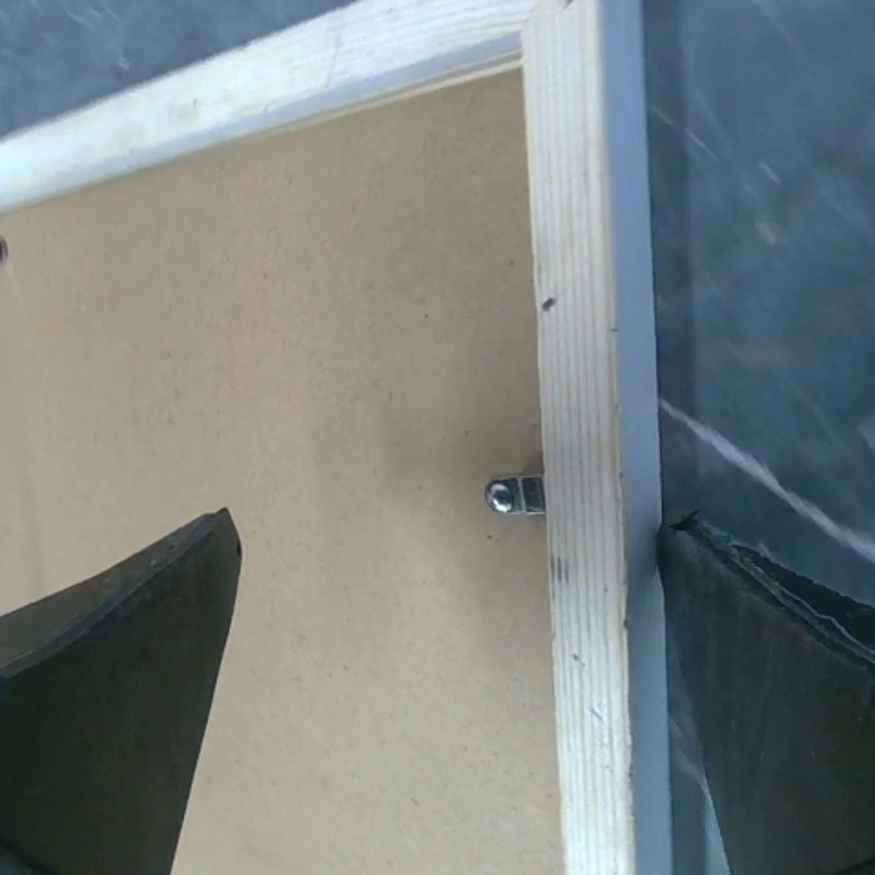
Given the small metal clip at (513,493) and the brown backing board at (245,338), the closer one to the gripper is the small metal clip.
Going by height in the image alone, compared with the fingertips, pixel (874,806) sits lower.
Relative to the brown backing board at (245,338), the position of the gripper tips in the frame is lower.
